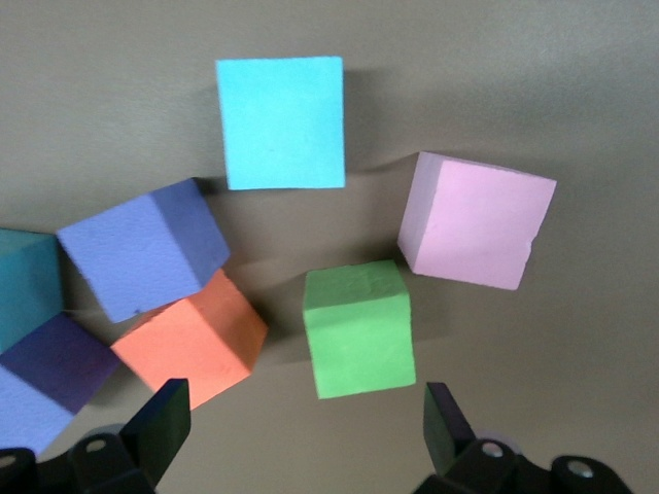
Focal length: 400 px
Question: Please work out how wide the green block at (357, 316) is. In inches, please.
Answer: 2.3 inches, roughly.

Question: Tell me if the orange block at (204, 339) would slide into a 1 inch opening without touching the sides. Return a boolean.
Answer: False

